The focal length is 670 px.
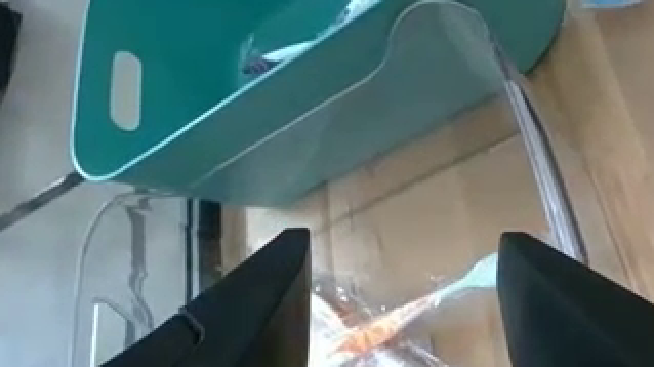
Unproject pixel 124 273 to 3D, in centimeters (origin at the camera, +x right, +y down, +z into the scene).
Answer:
(-11.7, 5.2, 39.3)

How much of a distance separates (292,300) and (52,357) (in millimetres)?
2434

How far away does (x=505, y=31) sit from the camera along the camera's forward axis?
0.982ft

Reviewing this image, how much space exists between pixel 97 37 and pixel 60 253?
2.220 meters

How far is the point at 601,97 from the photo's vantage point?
1.007 feet

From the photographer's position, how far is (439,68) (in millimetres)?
301

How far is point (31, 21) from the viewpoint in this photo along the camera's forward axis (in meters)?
3.494

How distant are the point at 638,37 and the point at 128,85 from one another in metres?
0.304

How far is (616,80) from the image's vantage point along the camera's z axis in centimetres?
30.4

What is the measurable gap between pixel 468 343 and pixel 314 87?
0.454ft

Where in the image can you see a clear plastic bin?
(374,314)

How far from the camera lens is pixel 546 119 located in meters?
0.323

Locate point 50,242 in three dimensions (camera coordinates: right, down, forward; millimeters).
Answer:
(-1038, 221, 2551)

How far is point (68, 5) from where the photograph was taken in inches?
127.03

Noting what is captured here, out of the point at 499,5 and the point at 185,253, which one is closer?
the point at 499,5

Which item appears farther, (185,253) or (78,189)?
(78,189)

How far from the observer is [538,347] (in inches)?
3.53

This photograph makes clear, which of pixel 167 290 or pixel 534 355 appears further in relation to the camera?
pixel 167 290
